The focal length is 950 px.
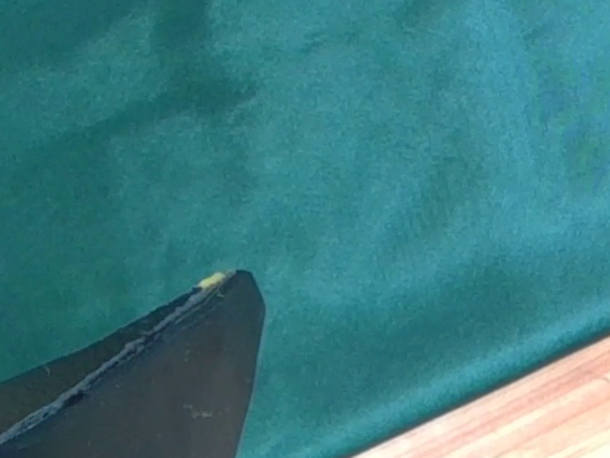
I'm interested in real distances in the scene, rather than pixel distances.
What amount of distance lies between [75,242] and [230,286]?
110 mm

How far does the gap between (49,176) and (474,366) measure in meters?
0.128

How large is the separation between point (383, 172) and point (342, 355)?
0.052 metres

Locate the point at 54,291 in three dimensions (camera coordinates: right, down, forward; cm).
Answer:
(-5.7, 1.4, 24.5)

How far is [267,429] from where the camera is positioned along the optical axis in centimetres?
26.4

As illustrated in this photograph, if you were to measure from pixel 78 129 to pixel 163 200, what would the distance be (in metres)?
0.026

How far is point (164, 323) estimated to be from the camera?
0.126m

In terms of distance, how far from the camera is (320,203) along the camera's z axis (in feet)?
0.868

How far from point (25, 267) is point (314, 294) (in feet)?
0.233

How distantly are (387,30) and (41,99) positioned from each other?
0.090m

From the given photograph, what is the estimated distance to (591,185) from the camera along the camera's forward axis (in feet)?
0.963

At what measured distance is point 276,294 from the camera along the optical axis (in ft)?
0.862

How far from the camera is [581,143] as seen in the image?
29.1cm

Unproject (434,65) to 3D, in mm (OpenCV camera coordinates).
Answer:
(37, -47, 272)

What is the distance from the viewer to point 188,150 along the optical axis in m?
0.252

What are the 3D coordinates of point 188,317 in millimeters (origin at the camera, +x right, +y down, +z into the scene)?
(-14, 11, 127)

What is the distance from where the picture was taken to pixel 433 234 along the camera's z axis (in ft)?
0.906

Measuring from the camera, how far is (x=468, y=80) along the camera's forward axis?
0.905ft
